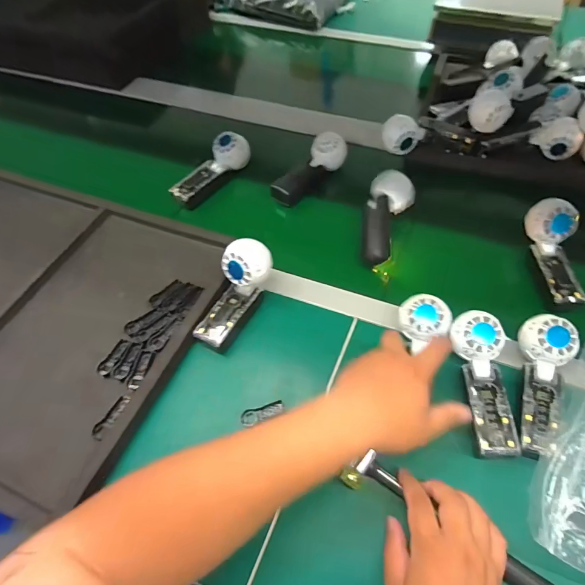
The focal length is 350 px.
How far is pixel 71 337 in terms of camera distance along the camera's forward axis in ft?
1.73

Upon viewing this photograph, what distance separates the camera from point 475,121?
2.003 ft

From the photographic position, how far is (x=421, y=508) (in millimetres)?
308

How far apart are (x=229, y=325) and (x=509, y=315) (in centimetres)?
42.5

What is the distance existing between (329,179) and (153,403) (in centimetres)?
49.6

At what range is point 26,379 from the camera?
0.51 metres

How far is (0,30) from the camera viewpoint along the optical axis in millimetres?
1183

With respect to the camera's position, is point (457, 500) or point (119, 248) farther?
point (119, 248)

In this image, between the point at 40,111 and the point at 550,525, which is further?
the point at 40,111

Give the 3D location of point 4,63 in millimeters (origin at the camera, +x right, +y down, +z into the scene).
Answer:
(-856, -682, 1237)

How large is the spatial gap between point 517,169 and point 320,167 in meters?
0.37

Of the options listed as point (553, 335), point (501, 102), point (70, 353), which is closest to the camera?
point (553, 335)

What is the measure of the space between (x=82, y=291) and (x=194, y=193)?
0.25 metres

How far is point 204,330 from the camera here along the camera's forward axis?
0.48m

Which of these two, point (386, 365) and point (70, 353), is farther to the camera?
point (70, 353)

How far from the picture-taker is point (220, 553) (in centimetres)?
28.6

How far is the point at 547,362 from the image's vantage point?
0.39m

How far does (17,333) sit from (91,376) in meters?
0.15

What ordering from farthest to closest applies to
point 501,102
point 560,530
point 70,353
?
point 501,102, point 70,353, point 560,530

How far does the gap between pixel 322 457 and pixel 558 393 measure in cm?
29.5

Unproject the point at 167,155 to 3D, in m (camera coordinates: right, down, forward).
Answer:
(-0.558, -0.617, 1.758)

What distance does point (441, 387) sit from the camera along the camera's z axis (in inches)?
16.85

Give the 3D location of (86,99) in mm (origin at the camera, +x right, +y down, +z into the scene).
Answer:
(-741, -700, 1458)
